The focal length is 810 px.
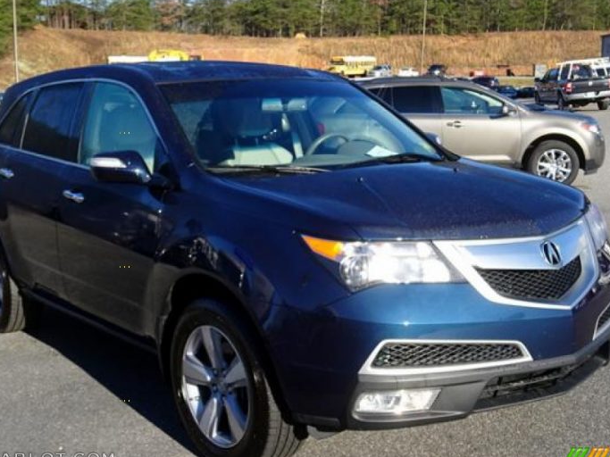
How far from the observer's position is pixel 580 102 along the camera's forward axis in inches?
1407

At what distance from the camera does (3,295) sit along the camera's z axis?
5.51 m

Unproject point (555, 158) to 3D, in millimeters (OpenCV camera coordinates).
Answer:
(3790, -1059, 12273)

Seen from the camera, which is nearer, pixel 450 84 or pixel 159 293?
pixel 159 293

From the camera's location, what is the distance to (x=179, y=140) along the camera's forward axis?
398cm

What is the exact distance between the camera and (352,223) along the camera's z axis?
317cm

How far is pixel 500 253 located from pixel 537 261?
0.58 ft

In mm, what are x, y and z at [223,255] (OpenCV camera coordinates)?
(-340, 114, 3389)

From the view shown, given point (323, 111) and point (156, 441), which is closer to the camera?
point (156, 441)

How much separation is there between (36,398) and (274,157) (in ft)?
6.21

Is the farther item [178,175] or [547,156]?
[547,156]

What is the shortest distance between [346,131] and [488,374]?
1879mm

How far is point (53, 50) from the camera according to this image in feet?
254

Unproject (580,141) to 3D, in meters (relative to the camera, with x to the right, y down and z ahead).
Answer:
(4.11, -1.30, 12.11)

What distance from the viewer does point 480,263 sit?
314cm

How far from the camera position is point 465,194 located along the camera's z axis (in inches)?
140

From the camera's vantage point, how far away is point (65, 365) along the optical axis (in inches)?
198

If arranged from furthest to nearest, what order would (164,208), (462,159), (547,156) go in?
(547,156) > (462,159) > (164,208)

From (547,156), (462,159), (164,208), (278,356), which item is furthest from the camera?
(547,156)

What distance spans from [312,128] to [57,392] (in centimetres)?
206

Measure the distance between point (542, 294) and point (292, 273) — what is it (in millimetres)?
1005

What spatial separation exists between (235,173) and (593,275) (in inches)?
66.2

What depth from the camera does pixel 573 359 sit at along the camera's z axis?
3313 millimetres
